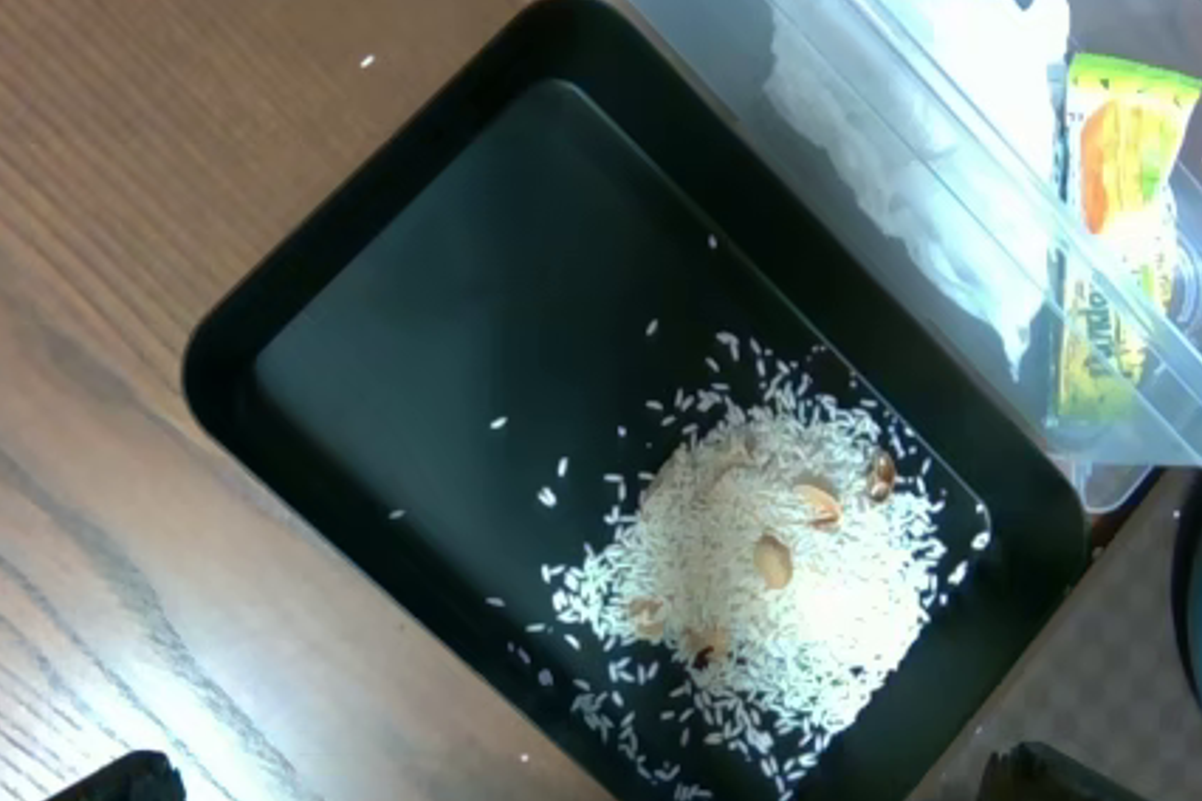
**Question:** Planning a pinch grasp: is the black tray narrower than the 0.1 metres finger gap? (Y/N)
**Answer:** N.

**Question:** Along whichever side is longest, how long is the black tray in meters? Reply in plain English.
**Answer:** Looks like 0.282 metres.

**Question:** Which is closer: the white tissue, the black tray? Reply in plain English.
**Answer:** The white tissue is closer to the camera.

